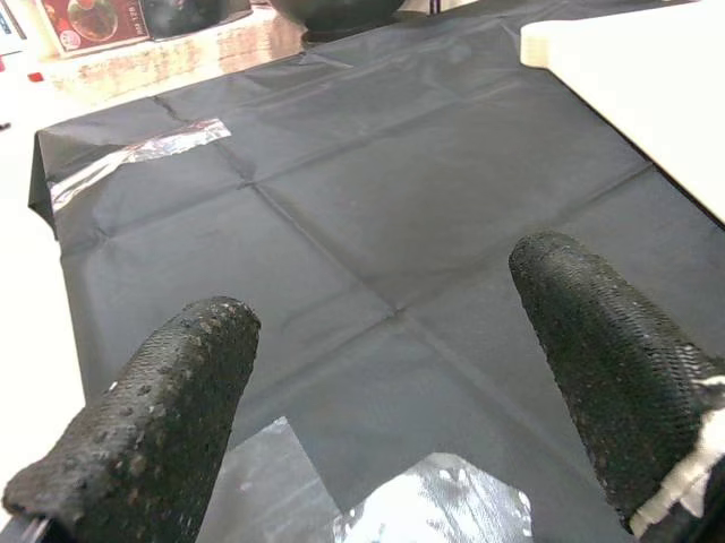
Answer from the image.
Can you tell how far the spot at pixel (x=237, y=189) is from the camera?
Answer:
That's 38cm.
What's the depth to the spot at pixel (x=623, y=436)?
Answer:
Looks like 7cm.
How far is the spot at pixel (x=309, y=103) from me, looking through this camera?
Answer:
About 50cm.
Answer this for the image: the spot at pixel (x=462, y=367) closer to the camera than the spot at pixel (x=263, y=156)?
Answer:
Yes
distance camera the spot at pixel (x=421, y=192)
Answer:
It's roughly 35cm from the lens.
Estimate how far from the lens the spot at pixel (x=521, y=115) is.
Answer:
The camera is 43cm from the spot at pixel (x=521, y=115).
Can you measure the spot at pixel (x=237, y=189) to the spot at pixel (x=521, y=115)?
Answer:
Looks like 27cm.
